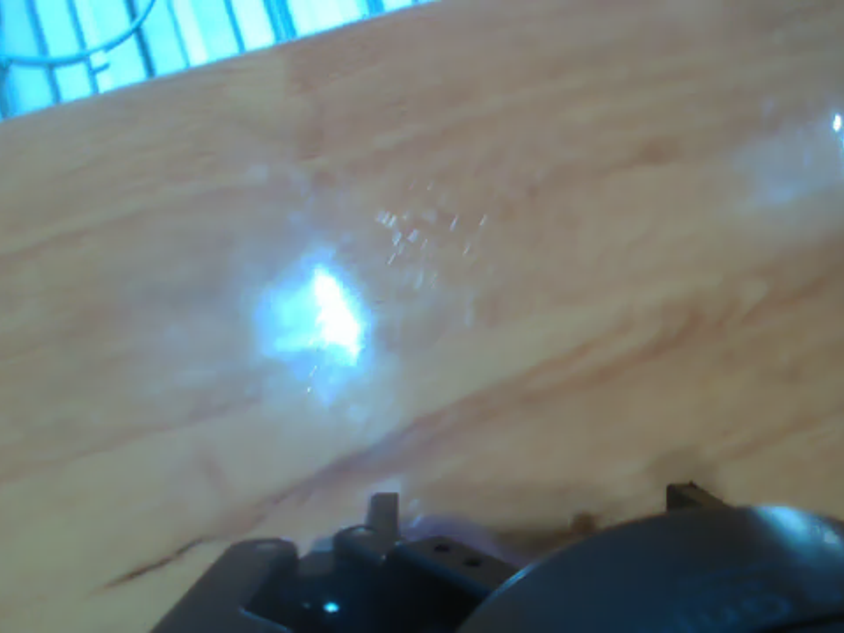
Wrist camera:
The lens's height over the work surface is 370 mm.
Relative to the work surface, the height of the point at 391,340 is 0 mm.
